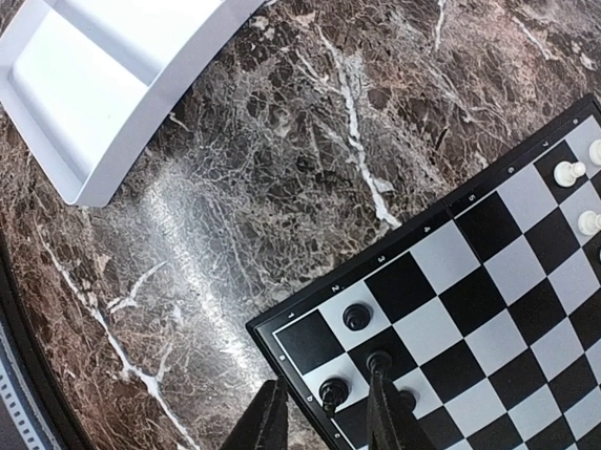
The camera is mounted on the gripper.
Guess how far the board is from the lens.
193 millimetres.
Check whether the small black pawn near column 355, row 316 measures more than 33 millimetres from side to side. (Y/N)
N.
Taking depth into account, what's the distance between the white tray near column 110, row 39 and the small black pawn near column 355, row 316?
312 millimetres.
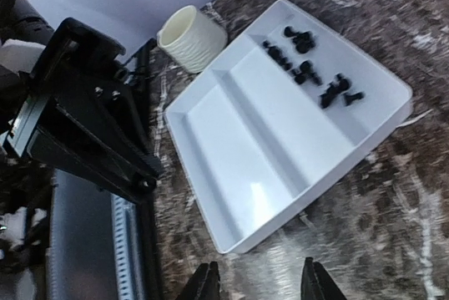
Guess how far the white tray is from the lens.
364 millimetres.
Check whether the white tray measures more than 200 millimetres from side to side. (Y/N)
Y.
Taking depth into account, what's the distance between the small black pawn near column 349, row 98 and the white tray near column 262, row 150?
127 millimetres.
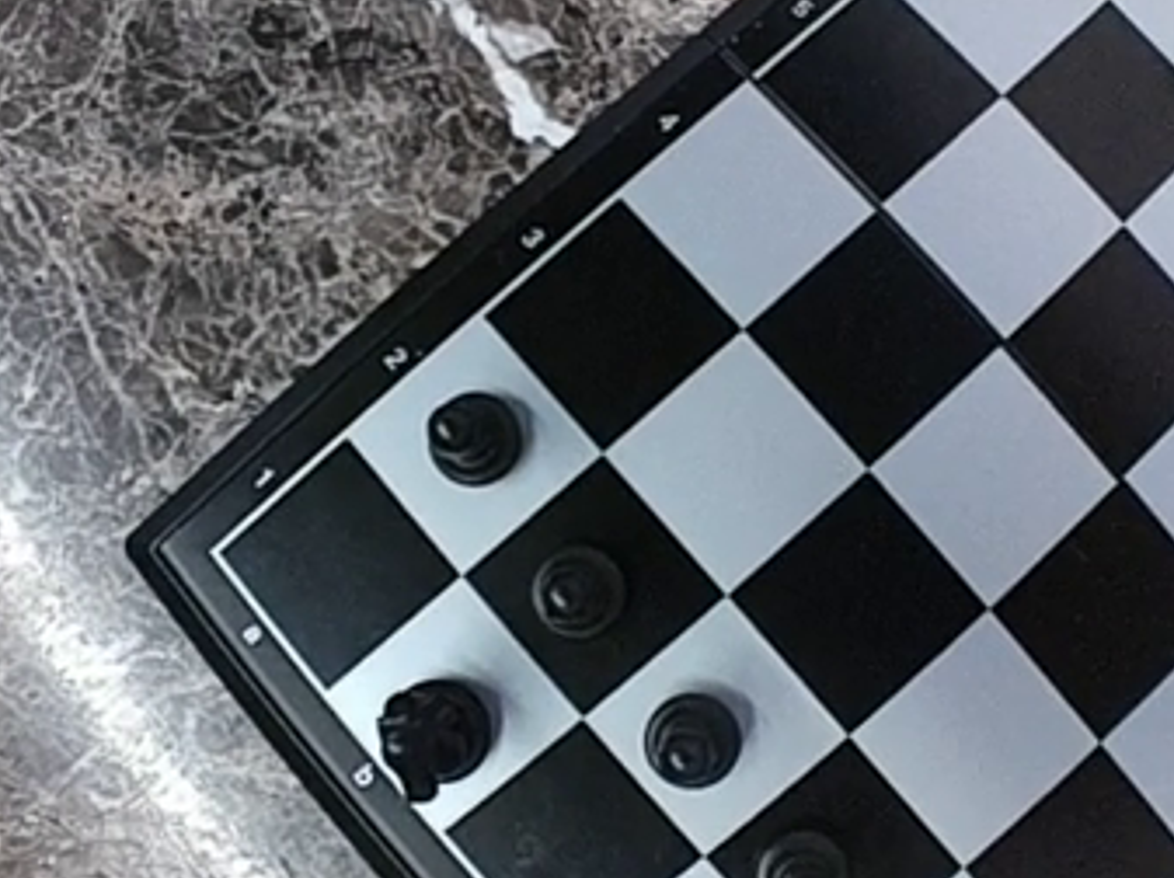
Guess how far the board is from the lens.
191 millimetres.
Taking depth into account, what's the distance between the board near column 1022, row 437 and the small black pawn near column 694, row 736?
74 millimetres.
